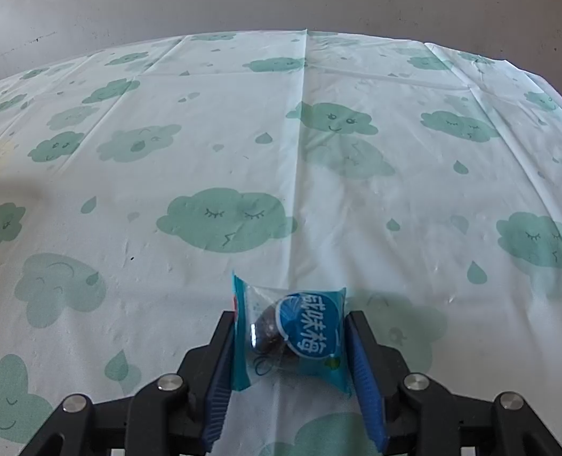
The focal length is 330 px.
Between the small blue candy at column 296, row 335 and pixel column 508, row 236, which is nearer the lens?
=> the small blue candy at column 296, row 335
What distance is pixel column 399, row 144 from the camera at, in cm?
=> approx. 21.2 cm
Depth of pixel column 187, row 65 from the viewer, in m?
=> approx. 0.324 m
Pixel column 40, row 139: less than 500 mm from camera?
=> yes
